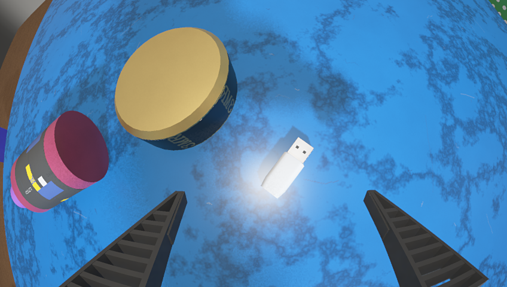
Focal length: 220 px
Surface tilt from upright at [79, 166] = 0°
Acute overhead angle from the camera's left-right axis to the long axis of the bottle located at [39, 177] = 23°
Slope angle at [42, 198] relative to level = 65°
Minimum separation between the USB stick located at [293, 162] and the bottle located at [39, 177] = 0.12 metres
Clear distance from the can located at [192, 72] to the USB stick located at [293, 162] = 0.04 metres
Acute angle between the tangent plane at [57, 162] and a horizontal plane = 36°
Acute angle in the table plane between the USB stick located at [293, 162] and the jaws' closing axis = 52°
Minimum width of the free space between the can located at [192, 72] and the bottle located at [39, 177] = 0.04 metres
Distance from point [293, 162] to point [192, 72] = 0.08 metres
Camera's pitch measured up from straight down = 17°
